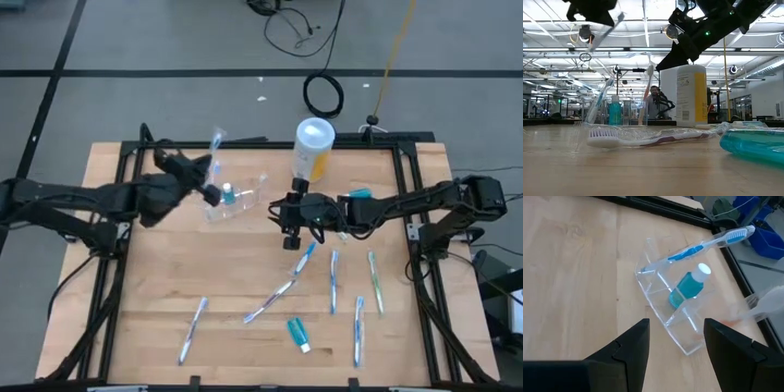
How would the gripper need to translate, in its own coordinates, for its tips to touch the blue-white toothbrush at (708, 245)?
1. right 2.5 in, down 1.2 in and forward 7.2 in 2. right 2.5 in, up 1.2 in and forward 7.2 in 3. left 2.5 in, down 1.2 in and forward 7.2 in 4. left 2.5 in, up 1.2 in and forward 7.2 in
Answer:
2.
How far apart are the jaw tips and the teal toothpaste tube at (687, 288)?
1. 6.9 in 2. 9.7 in
Answer:
1.
